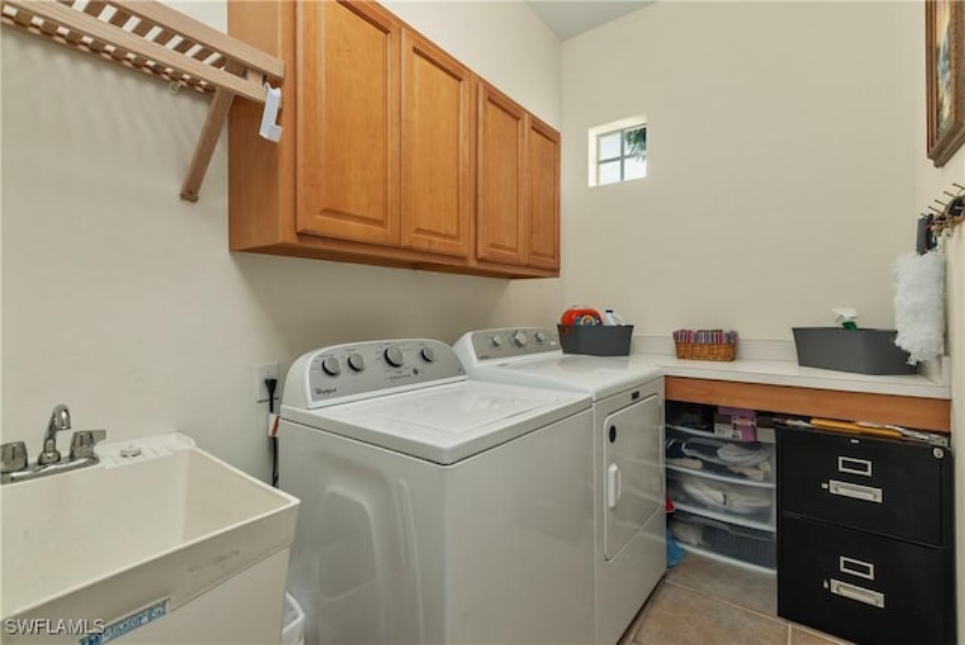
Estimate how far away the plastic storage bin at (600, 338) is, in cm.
222.1
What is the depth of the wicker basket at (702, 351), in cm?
214.6
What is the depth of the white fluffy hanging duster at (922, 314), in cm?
141.8
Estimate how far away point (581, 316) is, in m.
2.354
